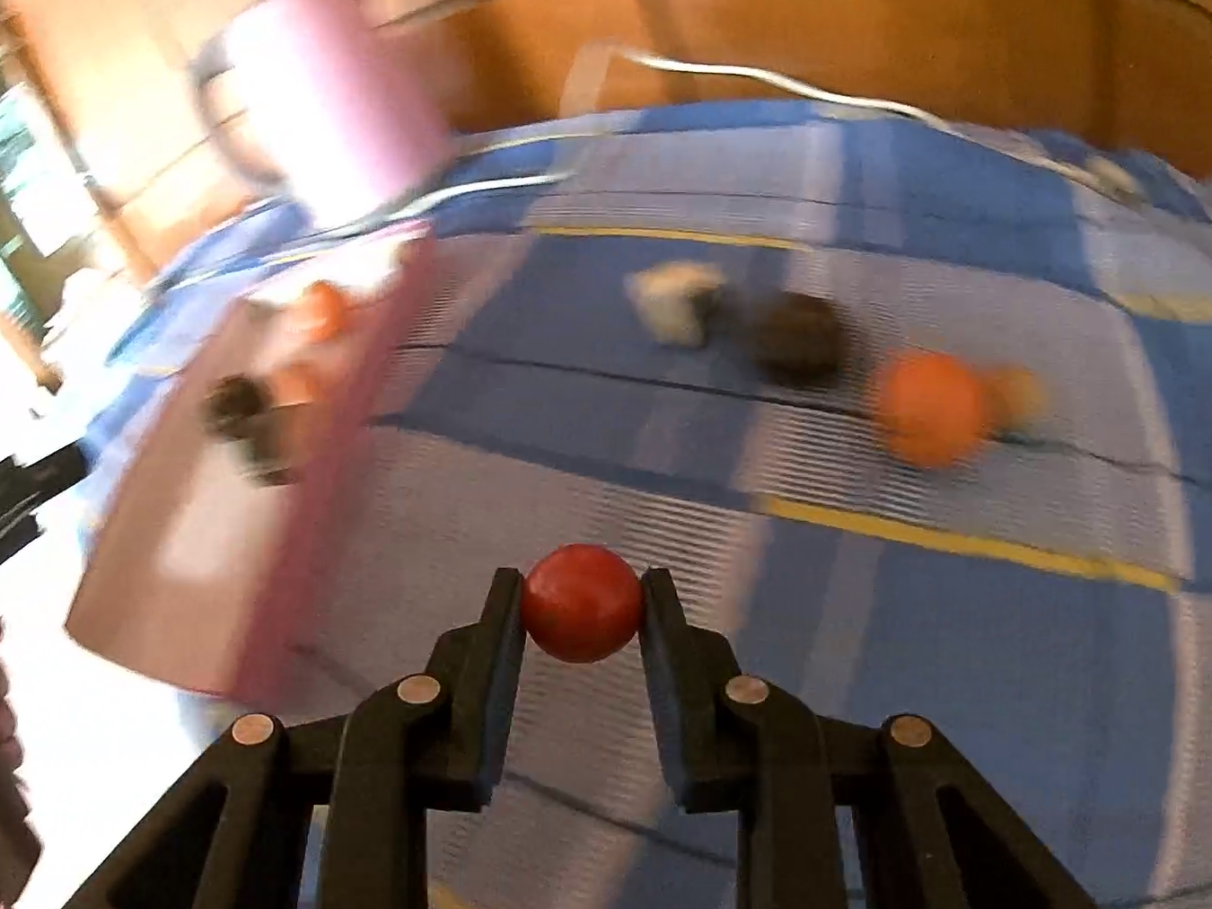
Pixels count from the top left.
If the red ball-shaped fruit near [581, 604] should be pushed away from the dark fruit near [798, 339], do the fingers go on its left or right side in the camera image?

Right

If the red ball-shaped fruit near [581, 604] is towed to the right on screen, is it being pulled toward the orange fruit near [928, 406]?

Yes

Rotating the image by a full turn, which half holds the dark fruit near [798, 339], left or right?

Right

